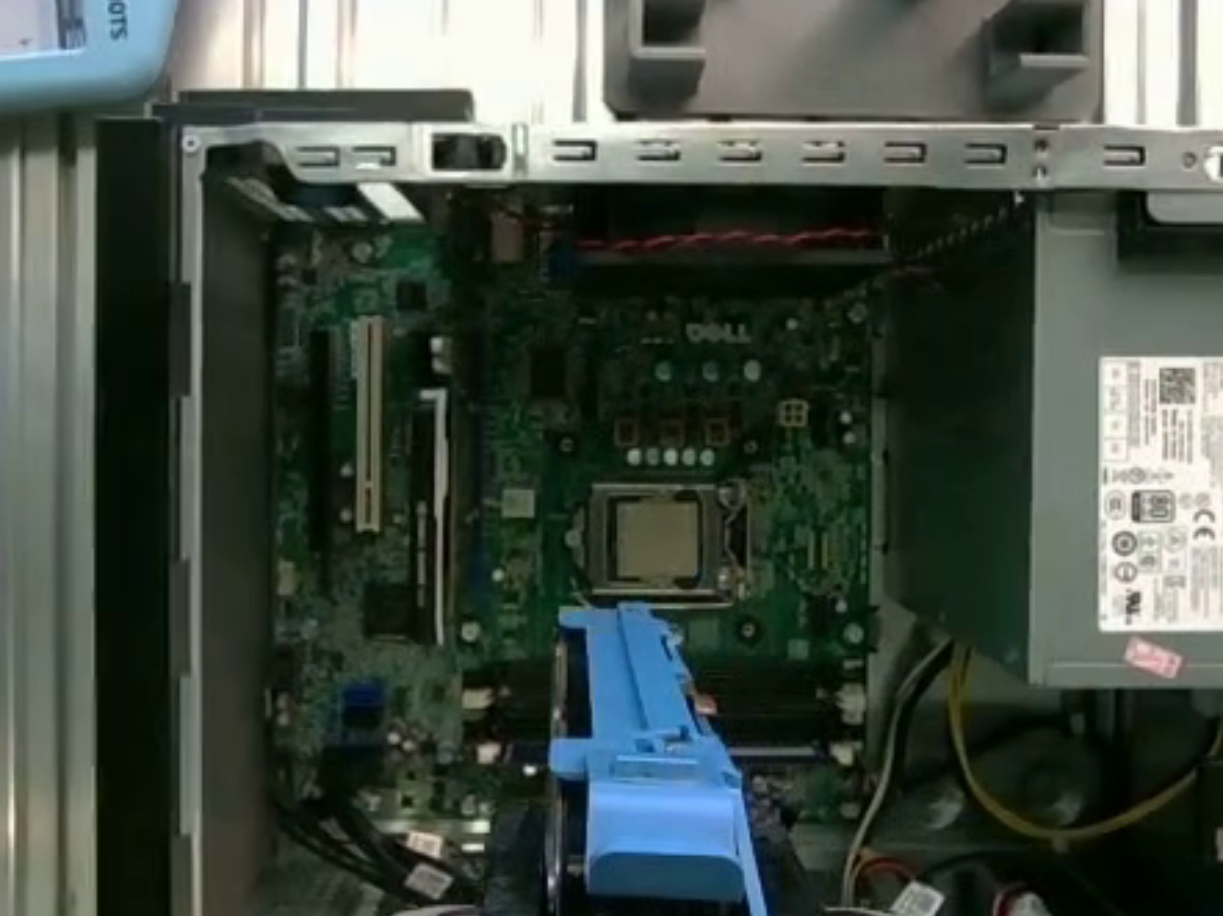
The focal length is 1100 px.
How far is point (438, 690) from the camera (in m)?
0.45
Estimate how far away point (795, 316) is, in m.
0.45
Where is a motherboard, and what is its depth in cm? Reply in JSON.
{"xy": [527, 438], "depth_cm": 44.8}
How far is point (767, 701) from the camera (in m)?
0.44
